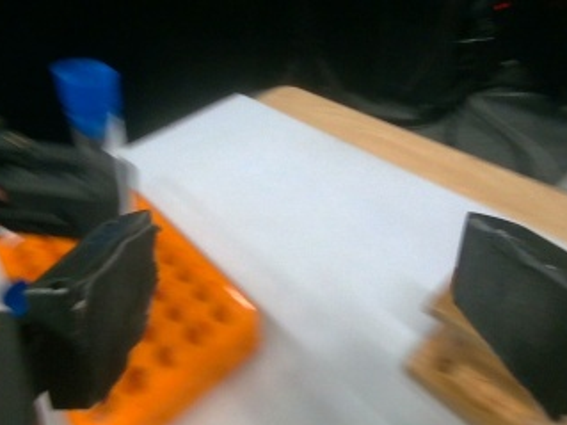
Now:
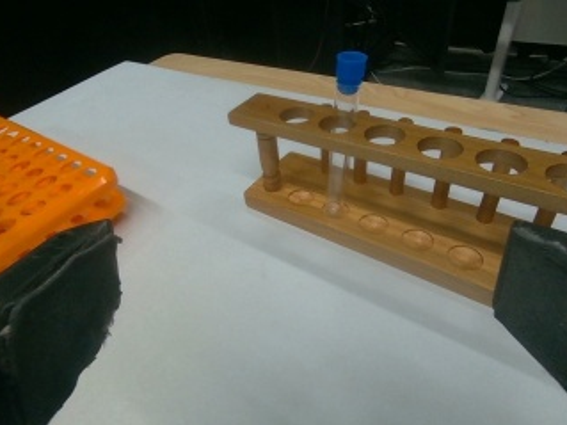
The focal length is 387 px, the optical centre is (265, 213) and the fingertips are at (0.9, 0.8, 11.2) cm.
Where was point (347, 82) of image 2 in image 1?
out of view
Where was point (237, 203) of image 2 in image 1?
[392, 367]
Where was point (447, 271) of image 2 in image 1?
out of view
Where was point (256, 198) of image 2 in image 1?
[423, 376]
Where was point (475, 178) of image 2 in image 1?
out of view
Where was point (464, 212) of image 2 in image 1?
out of view
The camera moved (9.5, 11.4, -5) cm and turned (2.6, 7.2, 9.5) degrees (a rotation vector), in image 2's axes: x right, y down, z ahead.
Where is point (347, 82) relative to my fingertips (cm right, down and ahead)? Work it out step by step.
In image 1: out of view, so can't triangulate
Depth ≈ 21.1 cm
Right of the camera = (x − centre x) × depth ÷ focal length = (347 − 265) × 21.1 ÷ 387 = 4.5 cm
Down from the camera = (y − centre y) × depth ÷ focal length = (82 − 213) × 21.1 ÷ 387 = -7.1 cm
Offset = (right, down, depth) − fingertips = (4.5, -7.1, 21.1) − (0.9, 0.8, 11.2) = (3.6, -7.9, 9.9) cm
Would closing now pinch that exact spot? no
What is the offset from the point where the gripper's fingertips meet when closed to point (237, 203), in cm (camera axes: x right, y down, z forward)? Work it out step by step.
In image 1: (392, 367)
Lens distortion: small
With the camera's turn undone = (392, 367) rotated by (-2.6, -7.2, -9.5) degrees = (366, 363)
Disparity in y = 363 − 203 = 160 px
Pixels from centre = 363 − 213 = 150 px
Depth = (focal length × move down − pixels from centre × move ahead) ÷ disparity = (387 × 11.4 − 150 × (-5)) ÷ 160 = (4411.8 − (-750)) ÷ 160 = 5161.8 ÷ 160 = 32.3 cm
Right of the camera = (x − centre x) × depth ÷ focal length = (237 − 265) × 32.3 ÷ 387 = -2.3 cm
Down from the camera = (y − centre y) × depth ÷ focal length = (203 − 213) × 32.3 ÷ 387 = -0.8 cm
Offset = (right, down, depth) − fingertips = (-2.3, -0.8, 32.3) − (0.9, 0.8, 11.2) = (-3.2, -1.6, 21.1) cm
Would closing now pinch that exact spot? no
